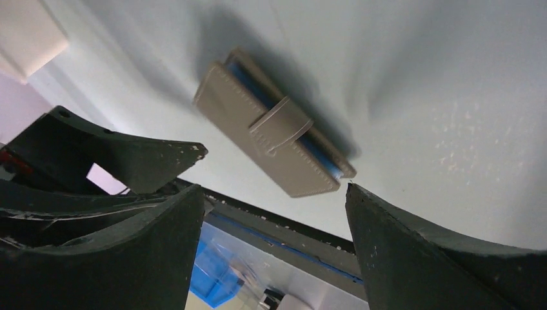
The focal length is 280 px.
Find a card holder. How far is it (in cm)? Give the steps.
Location: (272, 132)
Endpoints: (209, 68), (331, 190)
Span in the image = √((331 − 209)² + (190 − 68)²) = 173 px
Real span ≈ 10.2 cm
Depth = focal length × real span / span in the image = 280 × 10.2 / 173 = 16.5 cm
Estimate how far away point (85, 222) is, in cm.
15.6
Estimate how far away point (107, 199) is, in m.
0.161
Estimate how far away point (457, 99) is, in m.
0.113
